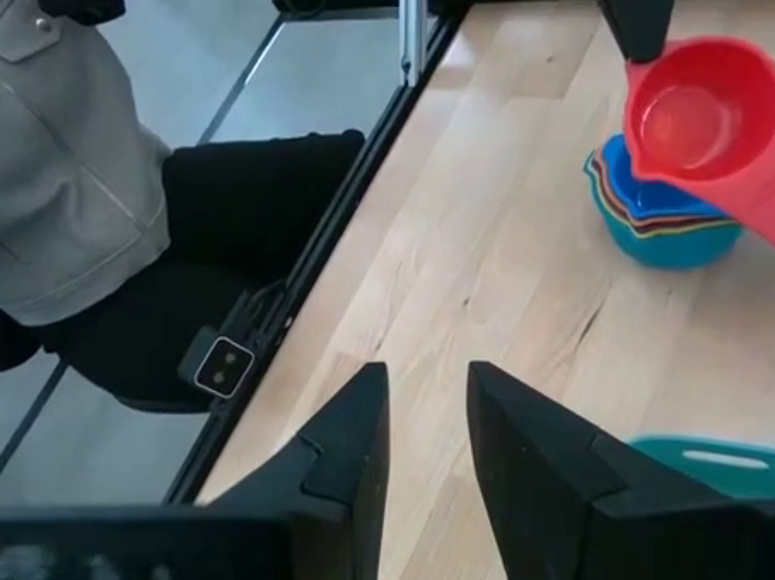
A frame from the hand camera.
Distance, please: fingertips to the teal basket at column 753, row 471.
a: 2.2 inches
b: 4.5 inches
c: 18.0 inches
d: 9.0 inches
d

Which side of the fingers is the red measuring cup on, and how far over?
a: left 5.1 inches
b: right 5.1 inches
b

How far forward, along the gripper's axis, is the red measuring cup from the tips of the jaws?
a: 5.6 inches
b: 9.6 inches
a

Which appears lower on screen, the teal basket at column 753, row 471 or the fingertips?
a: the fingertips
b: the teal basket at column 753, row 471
b

